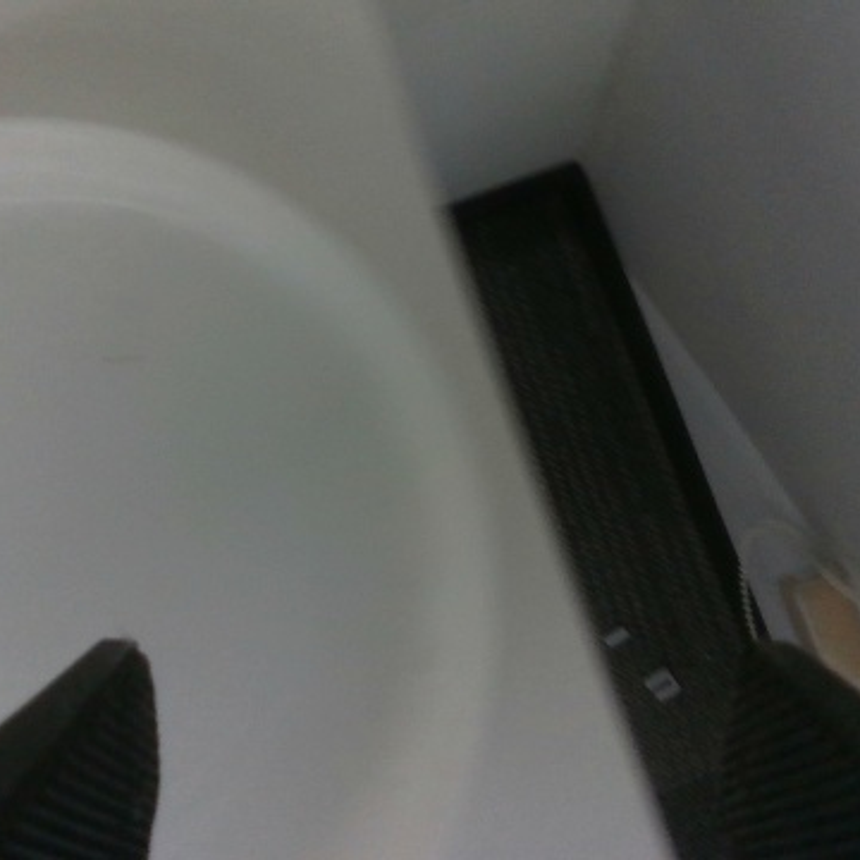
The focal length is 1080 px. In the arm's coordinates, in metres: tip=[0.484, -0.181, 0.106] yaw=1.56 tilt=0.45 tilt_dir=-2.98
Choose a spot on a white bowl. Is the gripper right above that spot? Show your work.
White bowl: pixel (27, 478)
Going straight down, the gripper lands at: (453, 644)
Gap right in the image ≈ -0.085 m
Gap up in the image ≈ 0.033 m
Image right, in the arm's axes = (cos(yaw), sin(yaw)) = (cos(1.56), sin(1.56)) = (0.011, 1.000)
Image up, in the arm's axes = (-sin(yaw), cos(yaw)) = (-1.000, 0.011)
Move = gap right × image right + gap up × image up = -0.085 × (0.011, 1.000) + 0.033 × (-1.000, 0.011) = (-0.034, -0.085) m
New position = tip + move = (0.484, -0.181) + (-0.034, -0.085) = (0.450, -0.266) m
Length of the move = √((-0.034)² + (-0.085)²) = 0.092 m
Lined up (within 0.02 m)? 0.092 ≥ 0.02, so no
